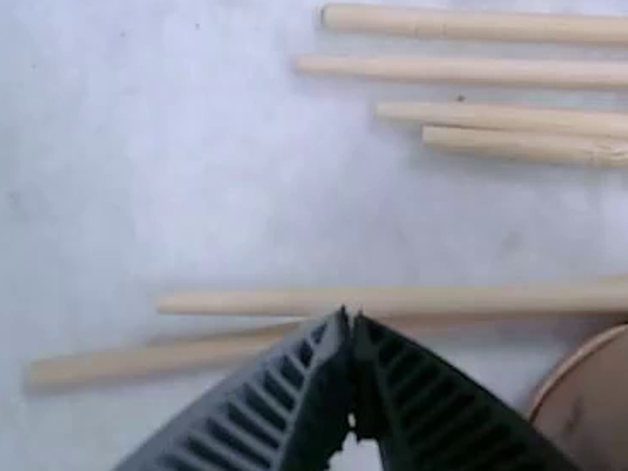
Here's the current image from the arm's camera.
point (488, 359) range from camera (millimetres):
139
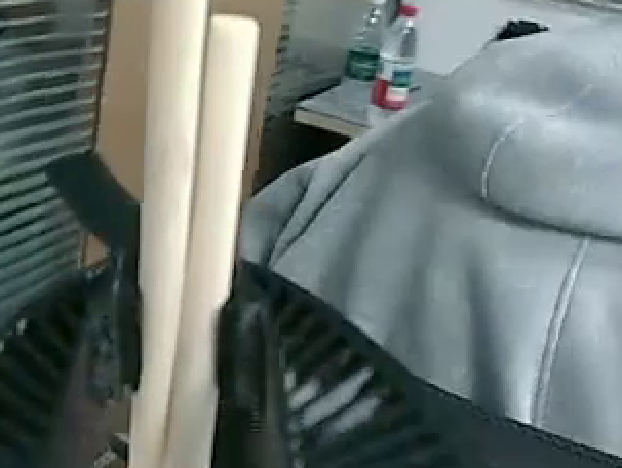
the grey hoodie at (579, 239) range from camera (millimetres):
639
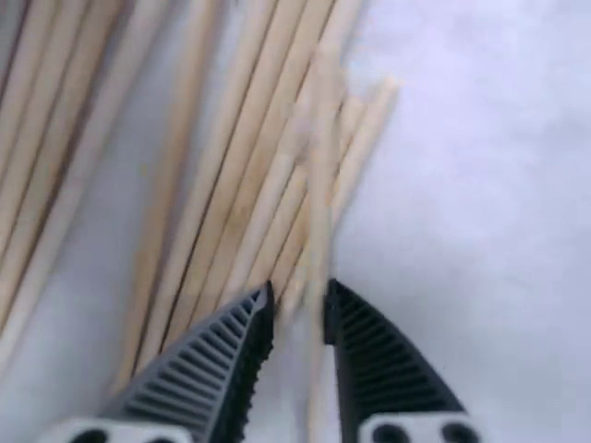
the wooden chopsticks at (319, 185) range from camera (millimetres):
139
